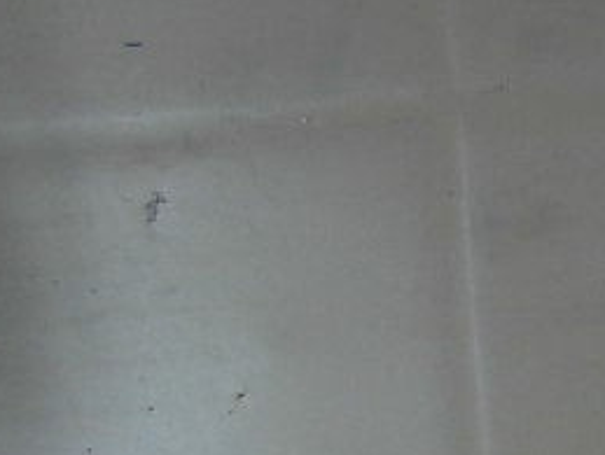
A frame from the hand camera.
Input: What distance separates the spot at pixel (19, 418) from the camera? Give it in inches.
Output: I'd say 17.8 inches.
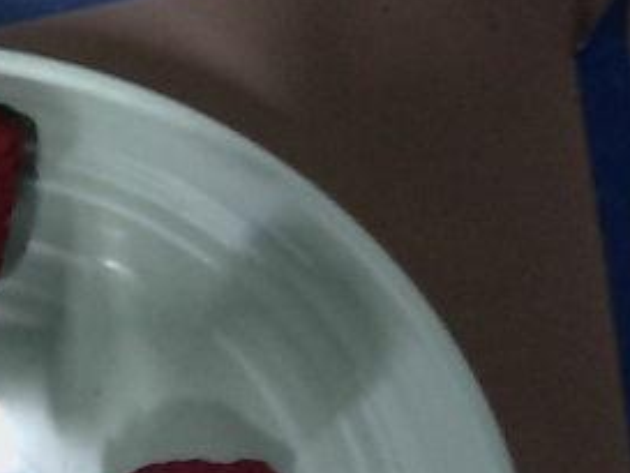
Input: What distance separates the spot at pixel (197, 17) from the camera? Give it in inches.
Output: I'd say 7.1 inches.
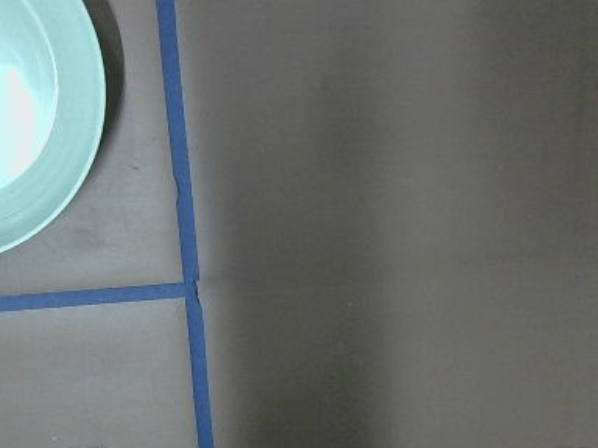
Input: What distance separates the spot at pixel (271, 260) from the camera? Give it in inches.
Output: I'd say 17.6 inches.
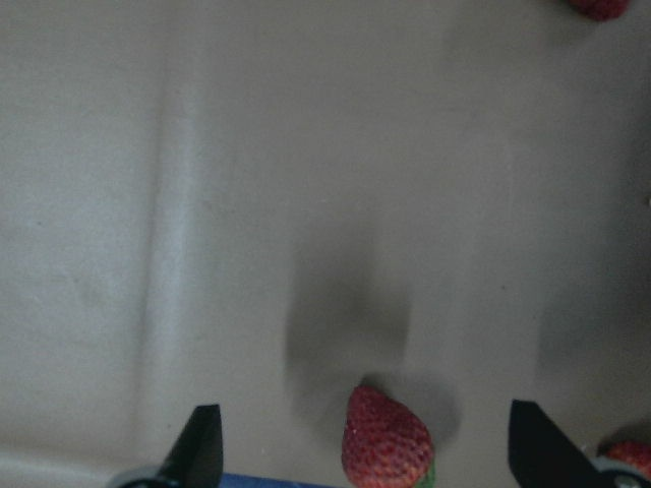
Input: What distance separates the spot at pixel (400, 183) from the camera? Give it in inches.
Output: I'd say 6.3 inches.
